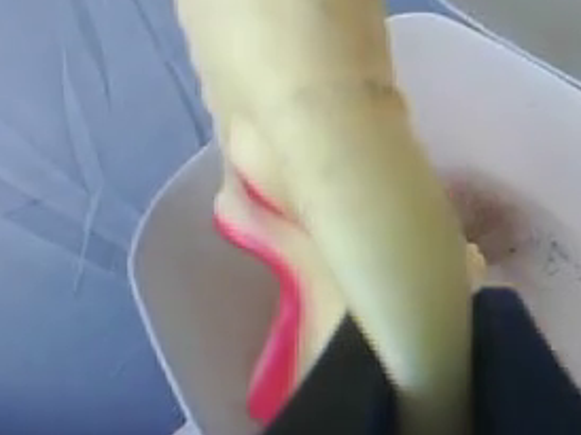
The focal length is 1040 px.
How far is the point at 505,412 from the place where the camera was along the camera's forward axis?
9.0 centimetres

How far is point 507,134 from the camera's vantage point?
1.565 ft

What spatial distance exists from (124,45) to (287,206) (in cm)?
55.1

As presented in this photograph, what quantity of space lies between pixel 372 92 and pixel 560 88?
303 millimetres

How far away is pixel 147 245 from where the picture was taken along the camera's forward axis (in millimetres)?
475

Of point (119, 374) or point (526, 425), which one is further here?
point (119, 374)

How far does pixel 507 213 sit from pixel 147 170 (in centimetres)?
25.4

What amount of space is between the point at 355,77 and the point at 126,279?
0.65m

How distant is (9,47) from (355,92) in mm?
552

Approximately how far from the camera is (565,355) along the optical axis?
0.49 meters

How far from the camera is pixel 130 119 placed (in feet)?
2.19

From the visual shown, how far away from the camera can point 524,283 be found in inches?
20.86

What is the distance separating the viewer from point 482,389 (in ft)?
0.33

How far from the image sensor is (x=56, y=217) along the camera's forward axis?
69.1 cm

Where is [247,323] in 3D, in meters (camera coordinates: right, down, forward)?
(-0.019, 0.048, 0.501)

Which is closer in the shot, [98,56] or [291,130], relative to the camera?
[291,130]

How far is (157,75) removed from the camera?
660 millimetres

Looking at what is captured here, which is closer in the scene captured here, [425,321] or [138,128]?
[425,321]

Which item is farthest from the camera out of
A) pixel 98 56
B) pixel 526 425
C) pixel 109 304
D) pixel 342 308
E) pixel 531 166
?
pixel 109 304

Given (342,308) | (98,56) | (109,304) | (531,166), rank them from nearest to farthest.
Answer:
(342,308), (531,166), (98,56), (109,304)

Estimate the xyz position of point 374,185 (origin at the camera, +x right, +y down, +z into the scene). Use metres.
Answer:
(0.008, -0.003, 0.099)

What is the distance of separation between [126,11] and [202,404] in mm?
314

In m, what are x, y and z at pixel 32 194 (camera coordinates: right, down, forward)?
(-0.157, -0.016, 0.676)
